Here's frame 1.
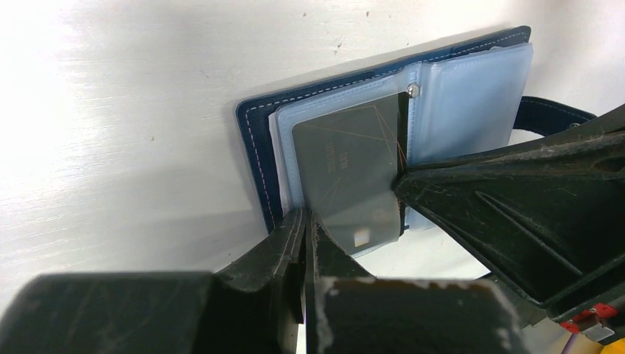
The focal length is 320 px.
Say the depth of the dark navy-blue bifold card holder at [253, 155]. Around 13.1 cm.
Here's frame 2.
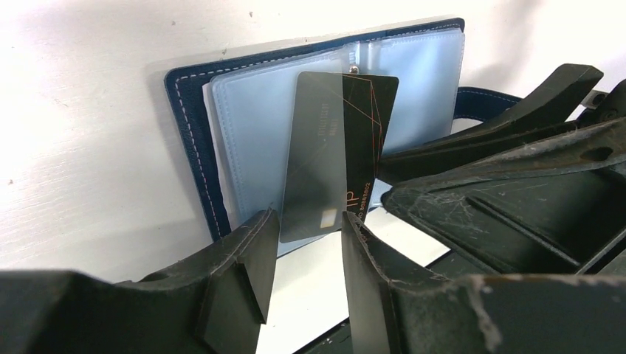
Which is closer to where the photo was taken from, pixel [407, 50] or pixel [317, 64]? Pixel [317, 64].
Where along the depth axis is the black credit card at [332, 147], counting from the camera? Around 15.0 cm.
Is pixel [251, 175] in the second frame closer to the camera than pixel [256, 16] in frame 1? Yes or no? No.
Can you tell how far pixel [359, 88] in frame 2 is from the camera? Around 14.4 cm.
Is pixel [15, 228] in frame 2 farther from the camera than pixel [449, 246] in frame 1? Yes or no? No.
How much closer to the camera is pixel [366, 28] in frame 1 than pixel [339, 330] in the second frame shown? 11.0 cm.
